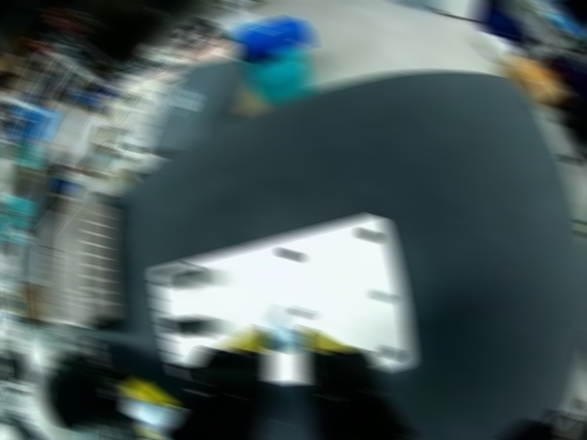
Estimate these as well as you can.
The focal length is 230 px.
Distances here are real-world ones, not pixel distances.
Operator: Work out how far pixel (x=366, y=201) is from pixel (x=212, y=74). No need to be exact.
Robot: 23 in
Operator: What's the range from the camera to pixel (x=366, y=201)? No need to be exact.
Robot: 9 in
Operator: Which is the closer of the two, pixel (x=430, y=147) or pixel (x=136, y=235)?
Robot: pixel (x=430, y=147)
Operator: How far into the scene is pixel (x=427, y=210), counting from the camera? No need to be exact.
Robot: 8 in
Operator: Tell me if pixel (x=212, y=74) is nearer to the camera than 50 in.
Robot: yes
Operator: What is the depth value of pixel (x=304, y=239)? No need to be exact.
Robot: 9 in
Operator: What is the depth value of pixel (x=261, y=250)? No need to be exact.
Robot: 10 in
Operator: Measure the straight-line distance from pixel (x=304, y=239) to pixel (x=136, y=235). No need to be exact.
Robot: 11 in
